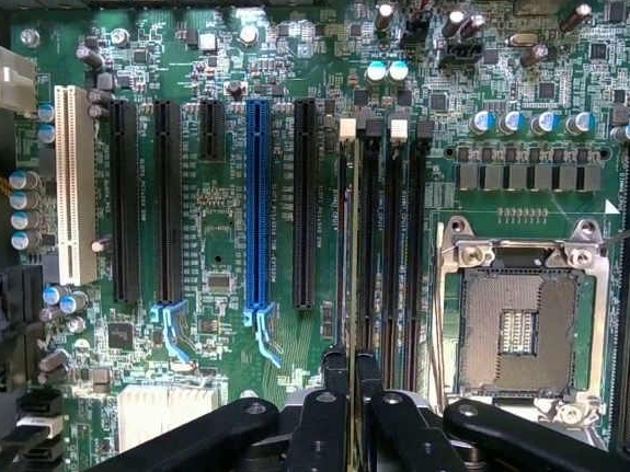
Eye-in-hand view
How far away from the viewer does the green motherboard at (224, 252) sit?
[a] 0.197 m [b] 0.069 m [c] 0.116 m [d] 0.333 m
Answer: a
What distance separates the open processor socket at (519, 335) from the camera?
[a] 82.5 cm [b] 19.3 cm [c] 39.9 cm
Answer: b
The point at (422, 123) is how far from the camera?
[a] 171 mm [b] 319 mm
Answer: a
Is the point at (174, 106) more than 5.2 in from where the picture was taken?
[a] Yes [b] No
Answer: a
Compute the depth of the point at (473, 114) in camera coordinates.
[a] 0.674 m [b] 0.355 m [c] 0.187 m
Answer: c
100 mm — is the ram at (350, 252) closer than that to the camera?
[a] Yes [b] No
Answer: b
